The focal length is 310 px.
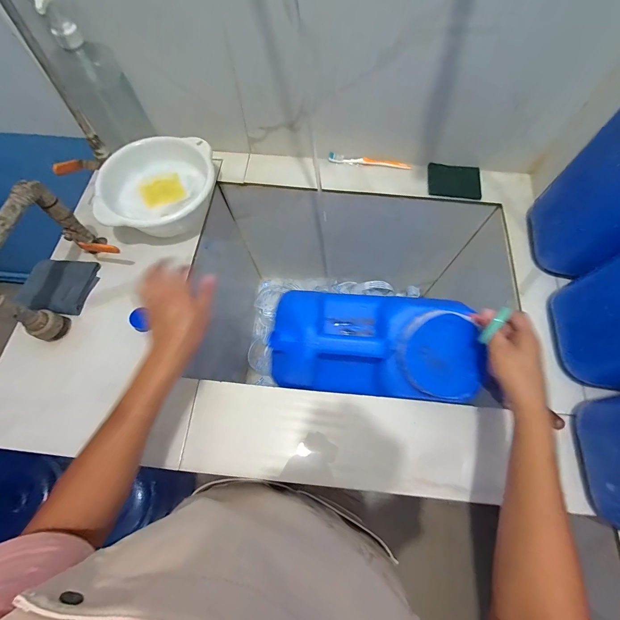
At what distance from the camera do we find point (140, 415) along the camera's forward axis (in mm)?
369

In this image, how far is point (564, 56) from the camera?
18.55 inches

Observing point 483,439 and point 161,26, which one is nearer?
point 483,439

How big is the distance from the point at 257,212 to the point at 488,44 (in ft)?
1.748

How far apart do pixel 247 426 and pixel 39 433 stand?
36.1 cm

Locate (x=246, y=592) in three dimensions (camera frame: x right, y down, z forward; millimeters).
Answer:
(-42, 186, 205)

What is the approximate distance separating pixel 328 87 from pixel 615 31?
41.1 cm

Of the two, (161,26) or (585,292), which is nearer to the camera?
(585,292)

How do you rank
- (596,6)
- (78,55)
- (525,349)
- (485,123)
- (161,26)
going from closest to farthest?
(525,349), (596,6), (78,55), (485,123), (161,26)

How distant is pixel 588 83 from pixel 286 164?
522 millimetres

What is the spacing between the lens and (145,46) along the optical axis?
0.811 meters

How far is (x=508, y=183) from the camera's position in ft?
2.105

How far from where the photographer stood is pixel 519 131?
0.574m

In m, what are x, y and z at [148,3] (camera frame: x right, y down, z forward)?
(-0.400, -0.761, 0.775)

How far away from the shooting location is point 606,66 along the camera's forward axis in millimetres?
464

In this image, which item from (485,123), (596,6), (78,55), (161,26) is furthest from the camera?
(161,26)

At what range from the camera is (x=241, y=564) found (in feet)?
0.742

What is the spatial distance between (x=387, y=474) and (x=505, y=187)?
1.957 ft

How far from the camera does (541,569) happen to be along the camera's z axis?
0.283 metres

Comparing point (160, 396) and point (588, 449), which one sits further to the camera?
point (588, 449)

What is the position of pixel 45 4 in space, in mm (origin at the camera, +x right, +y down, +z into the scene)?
(-362, -418, 427)

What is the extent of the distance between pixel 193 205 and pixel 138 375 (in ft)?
0.998

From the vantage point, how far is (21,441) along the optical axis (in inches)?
19.88
